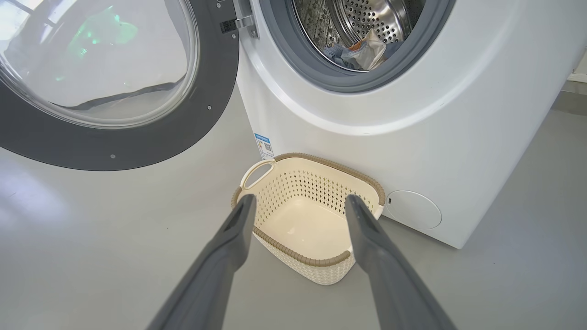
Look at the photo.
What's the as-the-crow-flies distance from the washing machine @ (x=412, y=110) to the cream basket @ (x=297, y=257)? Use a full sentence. Measured in 3D, the distance from the washing machine @ (x=412, y=110) to the cream basket @ (x=297, y=257) is 0.280 m.
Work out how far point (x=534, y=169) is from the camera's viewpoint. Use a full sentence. The distance between the lens and point (x=534, y=169) is 0.551 m.
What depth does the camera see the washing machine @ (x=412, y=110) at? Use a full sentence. The picture puts the washing machine @ (x=412, y=110) at a depth of 0.335 m.
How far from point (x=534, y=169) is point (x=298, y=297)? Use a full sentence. The estimated distance from point (x=534, y=169) to point (x=298, y=297) is 0.670 m.
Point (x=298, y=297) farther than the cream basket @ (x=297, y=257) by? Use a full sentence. Point (x=298, y=297) is farther from the camera than the cream basket @ (x=297, y=257) by 0.080 m.
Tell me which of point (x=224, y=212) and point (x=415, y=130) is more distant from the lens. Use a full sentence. Comparing point (x=415, y=130) and point (x=224, y=212), the more distant object is point (x=224, y=212).
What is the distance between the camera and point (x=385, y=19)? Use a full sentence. The camera sees point (x=385, y=19) at a depth of 0.567 m.
